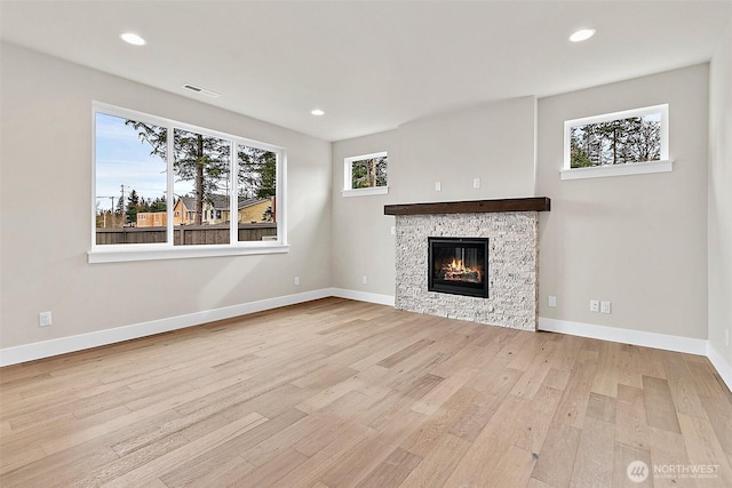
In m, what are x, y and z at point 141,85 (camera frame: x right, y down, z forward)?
(-2.43, -1.72, 3.84)

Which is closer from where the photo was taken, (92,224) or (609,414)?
(609,414)

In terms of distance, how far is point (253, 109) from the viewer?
15.1ft

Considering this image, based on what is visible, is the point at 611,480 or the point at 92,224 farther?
the point at 92,224

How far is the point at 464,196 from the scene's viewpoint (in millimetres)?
4727

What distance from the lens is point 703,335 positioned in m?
3.37

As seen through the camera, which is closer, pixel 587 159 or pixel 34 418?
pixel 34 418

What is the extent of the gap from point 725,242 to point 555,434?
2.23 m

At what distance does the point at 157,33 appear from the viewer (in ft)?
9.30

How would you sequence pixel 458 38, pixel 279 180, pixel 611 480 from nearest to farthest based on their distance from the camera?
pixel 611 480 → pixel 458 38 → pixel 279 180

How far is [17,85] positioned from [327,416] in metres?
3.80

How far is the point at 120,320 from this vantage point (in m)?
3.74

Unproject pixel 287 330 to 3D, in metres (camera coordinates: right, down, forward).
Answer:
(-0.91, 1.01, 4.14)

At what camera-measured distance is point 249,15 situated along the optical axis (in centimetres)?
260

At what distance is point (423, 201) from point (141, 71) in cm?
362

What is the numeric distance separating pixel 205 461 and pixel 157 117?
145 inches

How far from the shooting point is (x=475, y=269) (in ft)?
15.3

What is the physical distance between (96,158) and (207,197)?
1251mm

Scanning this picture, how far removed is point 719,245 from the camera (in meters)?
2.98

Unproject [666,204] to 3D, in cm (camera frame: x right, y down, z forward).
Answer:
(299, -40, 353)

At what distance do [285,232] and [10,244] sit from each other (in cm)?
311

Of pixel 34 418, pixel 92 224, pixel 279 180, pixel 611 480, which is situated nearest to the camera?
pixel 611 480

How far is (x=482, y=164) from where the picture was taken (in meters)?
4.57
